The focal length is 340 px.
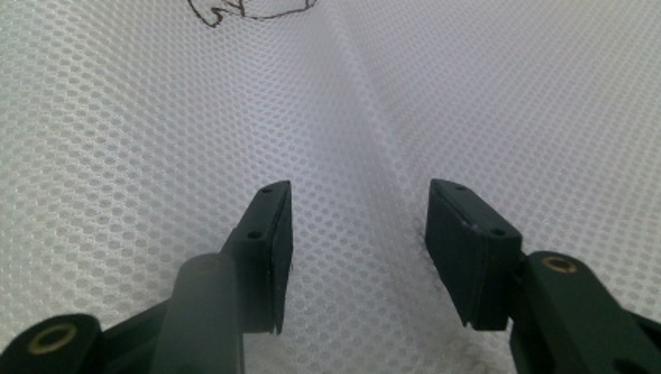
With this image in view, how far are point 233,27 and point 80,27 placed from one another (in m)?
0.076

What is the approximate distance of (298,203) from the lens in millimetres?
127

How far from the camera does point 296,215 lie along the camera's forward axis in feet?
0.404

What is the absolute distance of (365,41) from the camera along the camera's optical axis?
0.621 ft

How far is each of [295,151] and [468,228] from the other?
0.091 meters

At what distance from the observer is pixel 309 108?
16.7cm

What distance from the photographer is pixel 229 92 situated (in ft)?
0.558

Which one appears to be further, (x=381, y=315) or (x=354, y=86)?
(x=354, y=86)

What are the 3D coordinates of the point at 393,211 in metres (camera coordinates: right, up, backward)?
(0.023, -0.009, -0.125)

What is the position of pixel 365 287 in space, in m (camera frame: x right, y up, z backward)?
(0.011, -0.031, -0.104)

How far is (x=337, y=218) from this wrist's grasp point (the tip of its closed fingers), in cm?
1.3

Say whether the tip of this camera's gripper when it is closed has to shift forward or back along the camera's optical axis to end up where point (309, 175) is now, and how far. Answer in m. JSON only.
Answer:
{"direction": "forward", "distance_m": 0.025}

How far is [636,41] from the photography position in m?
0.198

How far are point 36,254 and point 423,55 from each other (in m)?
0.189

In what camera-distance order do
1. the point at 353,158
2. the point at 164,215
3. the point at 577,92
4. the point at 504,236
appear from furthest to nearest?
the point at 577,92
the point at 353,158
the point at 164,215
the point at 504,236

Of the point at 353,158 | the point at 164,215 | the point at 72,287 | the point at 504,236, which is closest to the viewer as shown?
the point at 504,236

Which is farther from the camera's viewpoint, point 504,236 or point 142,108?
point 142,108

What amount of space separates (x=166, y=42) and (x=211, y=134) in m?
0.070

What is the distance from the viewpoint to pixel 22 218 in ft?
0.341

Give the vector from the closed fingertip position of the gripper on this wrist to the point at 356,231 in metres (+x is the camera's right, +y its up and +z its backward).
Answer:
(0.000, -0.009, -0.007)

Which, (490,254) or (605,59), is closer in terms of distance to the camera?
(490,254)

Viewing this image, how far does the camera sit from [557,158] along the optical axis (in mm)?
159

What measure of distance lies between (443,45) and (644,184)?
118 millimetres

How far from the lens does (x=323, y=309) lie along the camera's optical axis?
98mm

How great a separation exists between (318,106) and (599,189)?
134 millimetres

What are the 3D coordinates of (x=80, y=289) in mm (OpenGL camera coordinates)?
(-70, -29, -94)

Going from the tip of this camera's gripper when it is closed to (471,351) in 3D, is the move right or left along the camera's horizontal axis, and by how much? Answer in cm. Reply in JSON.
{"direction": "right", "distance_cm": 3.1}
